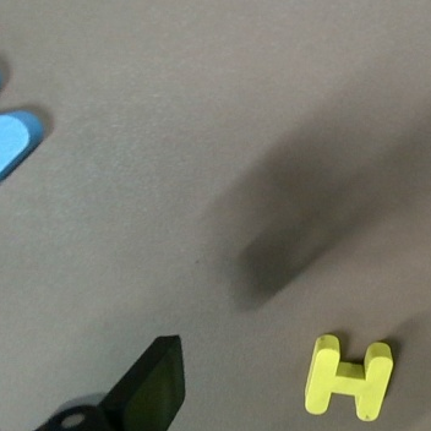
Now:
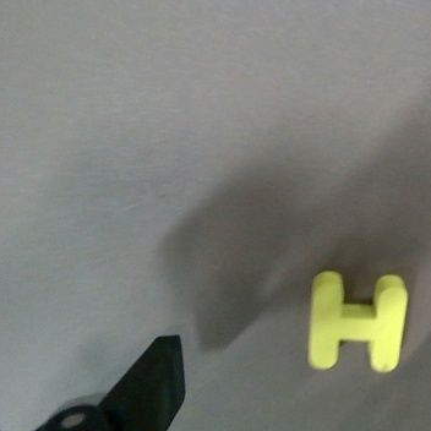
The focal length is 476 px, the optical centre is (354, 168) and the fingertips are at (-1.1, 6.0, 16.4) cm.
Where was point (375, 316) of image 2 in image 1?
[364, 376]
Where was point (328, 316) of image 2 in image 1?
[324, 373]
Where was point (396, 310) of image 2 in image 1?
[382, 373]
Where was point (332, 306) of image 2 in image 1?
[328, 366]
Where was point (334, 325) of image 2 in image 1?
[328, 381]
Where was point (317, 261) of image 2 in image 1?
[320, 320]
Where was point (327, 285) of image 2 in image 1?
[327, 348]
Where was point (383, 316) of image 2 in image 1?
[371, 377]
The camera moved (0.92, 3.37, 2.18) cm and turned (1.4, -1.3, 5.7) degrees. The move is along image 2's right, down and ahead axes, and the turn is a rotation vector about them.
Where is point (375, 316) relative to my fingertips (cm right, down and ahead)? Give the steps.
In image 1: (364, 376)
Lens distortion: small
Without the rotation = (364, 376) rotated by (-1.4, 1.3, -5.7) degrees = (396, 388)
Parallax in y = 388 − 316 = 72 px
Pixels from centre = 388 − 168 = 220 px
Depth = (focal length × move down − pixels from centre × move ahead) ÷ parallax = (476 × 3.37 − 220 × 2.18) ÷ 72 = (1604.12 − 479.6) ÷ 72 = 1124.52 ÷ 72 = 15.6 cm
Right of the camera = (x − centre x) × depth ÷ focal length = (375 − 354) × 15.6 ÷ 476 = 0.7 cm
Down from the camera = (y − centre y) × depth ÷ focal length = (316 − 168) × 15.6 ÷ 476 = 4.9 cm
From the fingertips = (right, down, depth) − fingertips = (0.7, 4.9, 15.6) − (-1.1, 6.0, 16.4) = (1.8, -1.1, -0.8) cm
Between the fingers? maybe
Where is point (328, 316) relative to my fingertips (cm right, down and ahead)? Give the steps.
In image 1: (324, 373)
Lens distortion: small
Without the rotation = (324, 373) rotated by (-1.4, 1.3, -5.7) degrees = (356, 388)
Parallax in y = 388 − 316 = 72 px
Pixels from centre = 388 − 168 = 220 px
Depth = (focal length × move down − pixels from centre × move ahead) ÷ parallax = (476 × 3.37 − 220 × 2.18) ÷ 72 = (1604.12 − 479.6) ÷ 72 = 1124.52 ÷ 72 = 15.6 cm
Right of the camera = (x − centre x) × depth ÷ focal length = (328 − 354) × 15.6 ÷ 476 = -0.9 cm
Down from the camera = (y − centre y) × depth ÷ focal length = (316 − 168) × 15.6 ÷ 476 = 4.9 cm
From the fingertips = (right, down, depth) − fingertips = (-0.9, 4.9, 15.6) − (-1.1, 6.0, 16.4) = (0.2, -1.1, -0.8) cm
Between the fingers? maybe
